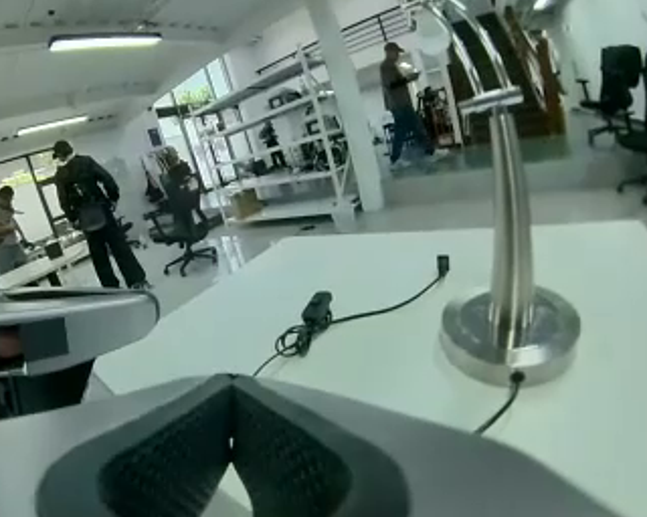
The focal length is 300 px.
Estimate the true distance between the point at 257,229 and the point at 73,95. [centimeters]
~340.3 centimeters
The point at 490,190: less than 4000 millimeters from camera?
yes
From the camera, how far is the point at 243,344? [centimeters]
~43.7 centimeters
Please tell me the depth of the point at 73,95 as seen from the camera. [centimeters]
~301.4 centimeters
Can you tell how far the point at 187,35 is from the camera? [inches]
~112.1 inches
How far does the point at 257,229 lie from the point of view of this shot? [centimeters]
~397.7 centimeters
